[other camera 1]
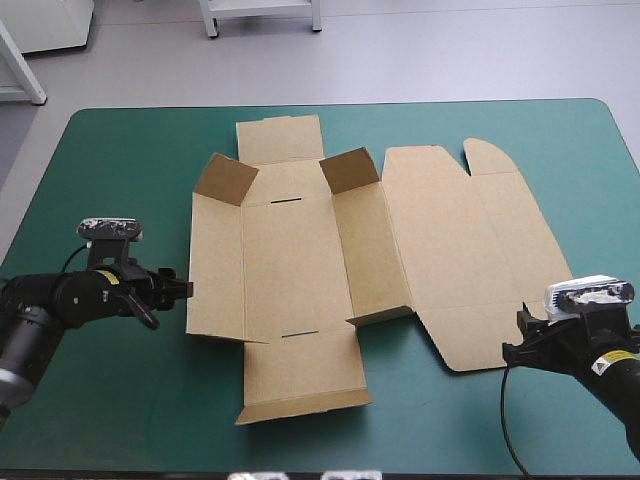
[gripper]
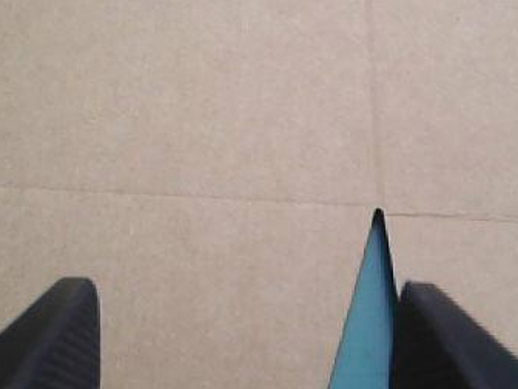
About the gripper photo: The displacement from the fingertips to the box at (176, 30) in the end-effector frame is 28mm to the left, 1mm up and 212mm forward.
